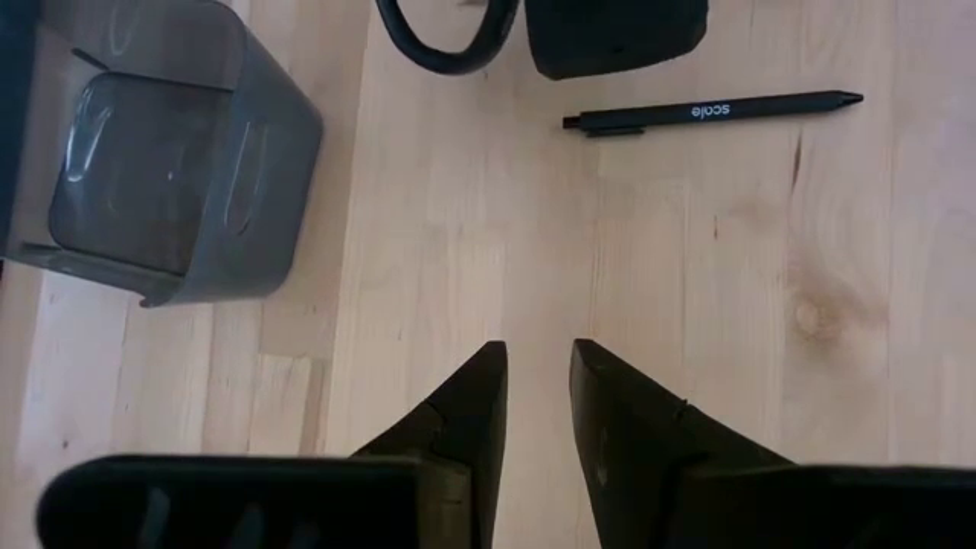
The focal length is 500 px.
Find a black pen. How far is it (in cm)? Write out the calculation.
Pixel: (621, 121)
Opposite edges: (563, 127), (861, 101)
Size in pixels = sqrt((861 - 563)^2 + (127 - 101)^2) = 299 px
True size ≈ 14.8 cm
Distance = focal length * true size / size in pixels = 500 * 14.8 / 299 = 24.7 cm
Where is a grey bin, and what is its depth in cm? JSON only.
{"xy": [171, 128], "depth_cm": 31.3}
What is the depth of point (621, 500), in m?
0.07
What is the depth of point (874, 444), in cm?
23.1
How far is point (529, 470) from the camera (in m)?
0.26
